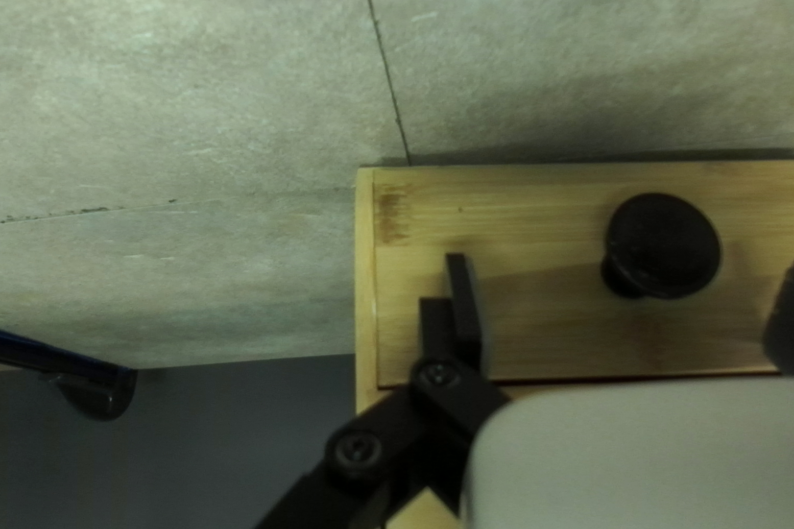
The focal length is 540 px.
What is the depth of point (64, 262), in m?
0.266
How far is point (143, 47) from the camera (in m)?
0.138
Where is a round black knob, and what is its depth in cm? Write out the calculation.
Pixel: (660, 264)
Opposite edges: (605, 244), (720, 247)
Size in pixels = √((720 - 605)² + (247 - 244)²) = 115 px
Actual size ≈ 3.4 cm
Distance from the camera = focal length × actual size / size in pixels = 540 × 3.4 / 115 = 16.0 cm
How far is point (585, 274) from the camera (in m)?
0.169
